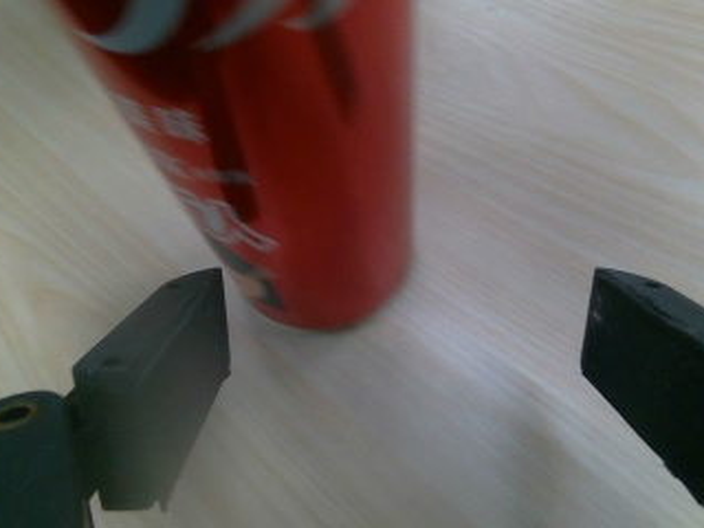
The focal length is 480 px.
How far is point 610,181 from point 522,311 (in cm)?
6.1

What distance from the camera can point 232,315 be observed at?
152 mm

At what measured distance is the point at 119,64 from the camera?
7.6 cm

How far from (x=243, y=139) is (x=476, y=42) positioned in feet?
0.514

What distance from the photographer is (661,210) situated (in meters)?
0.155

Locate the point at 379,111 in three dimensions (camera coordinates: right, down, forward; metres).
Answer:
(0.006, -0.031, 0.097)

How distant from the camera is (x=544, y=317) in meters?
0.141

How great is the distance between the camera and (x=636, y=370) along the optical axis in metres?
0.080

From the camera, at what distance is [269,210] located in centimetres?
10.1

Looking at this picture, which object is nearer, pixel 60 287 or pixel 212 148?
pixel 212 148

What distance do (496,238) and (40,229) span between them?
0.164m

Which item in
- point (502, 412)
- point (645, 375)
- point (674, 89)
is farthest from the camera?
point (674, 89)

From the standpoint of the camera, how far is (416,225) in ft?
0.531

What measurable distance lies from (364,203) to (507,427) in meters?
0.071

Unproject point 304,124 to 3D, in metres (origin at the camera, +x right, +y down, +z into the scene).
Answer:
(-0.008, -0.025, 0.086)

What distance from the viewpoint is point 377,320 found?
0.480 ft

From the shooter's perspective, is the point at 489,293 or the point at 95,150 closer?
the point at 489,293

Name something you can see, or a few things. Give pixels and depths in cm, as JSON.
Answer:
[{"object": "red can", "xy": [271, 166], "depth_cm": 9.1}]
